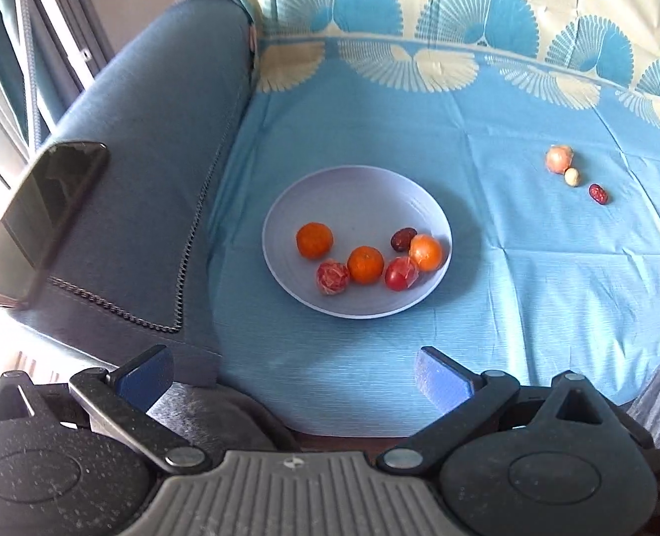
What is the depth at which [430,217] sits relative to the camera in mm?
396

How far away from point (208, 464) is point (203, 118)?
0.43m

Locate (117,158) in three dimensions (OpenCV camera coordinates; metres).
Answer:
(-0.188, -0.097, 0.281)

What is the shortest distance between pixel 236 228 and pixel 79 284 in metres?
0.21

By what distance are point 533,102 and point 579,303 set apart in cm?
39.6

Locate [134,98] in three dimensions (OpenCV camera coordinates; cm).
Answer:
(-20.6, -18.3, 32.8)

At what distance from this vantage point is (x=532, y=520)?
4.2cm

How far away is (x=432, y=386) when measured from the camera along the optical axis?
0.12 metres

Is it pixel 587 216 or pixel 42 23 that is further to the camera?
pixel 42 23

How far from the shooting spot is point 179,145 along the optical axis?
1.160 ft

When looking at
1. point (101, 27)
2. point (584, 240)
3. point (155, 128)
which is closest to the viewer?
point (155, 128)

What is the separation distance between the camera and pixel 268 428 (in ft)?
0.97

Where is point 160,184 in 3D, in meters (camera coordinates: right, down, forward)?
(-0.158, -0.078, 0.316)

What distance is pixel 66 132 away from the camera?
0.29 meters

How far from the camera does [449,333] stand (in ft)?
1.13

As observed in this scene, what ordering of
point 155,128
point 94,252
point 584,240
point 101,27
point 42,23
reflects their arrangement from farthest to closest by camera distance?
point 101,27, point 42,23, point 584,240, point 155,128, point 94,252

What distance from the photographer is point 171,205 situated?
1.077 ft

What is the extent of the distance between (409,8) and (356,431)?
686mm

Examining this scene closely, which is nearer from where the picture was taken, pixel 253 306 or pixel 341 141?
pixel 253 306

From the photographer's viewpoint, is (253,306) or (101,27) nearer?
(253,306)

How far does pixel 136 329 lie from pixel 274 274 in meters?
0.14

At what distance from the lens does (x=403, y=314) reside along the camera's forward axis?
355mm

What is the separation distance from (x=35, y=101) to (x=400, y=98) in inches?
26.57
